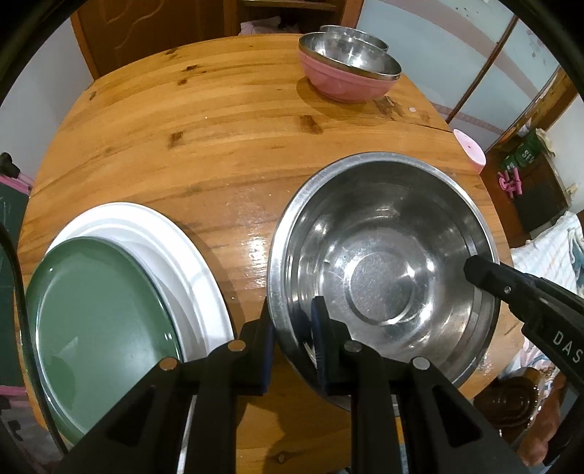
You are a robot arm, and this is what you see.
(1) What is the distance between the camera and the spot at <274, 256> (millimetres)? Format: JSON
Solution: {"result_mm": 105}
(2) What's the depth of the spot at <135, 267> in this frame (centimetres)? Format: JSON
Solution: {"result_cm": 11.5}
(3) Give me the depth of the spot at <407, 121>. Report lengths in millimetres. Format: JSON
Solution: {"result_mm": 229}
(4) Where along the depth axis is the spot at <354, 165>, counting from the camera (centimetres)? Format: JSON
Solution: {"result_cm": 11.9}
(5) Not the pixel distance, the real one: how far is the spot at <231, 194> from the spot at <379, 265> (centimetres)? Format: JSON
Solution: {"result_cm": 12.5}
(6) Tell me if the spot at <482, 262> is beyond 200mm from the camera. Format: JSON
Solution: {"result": false}
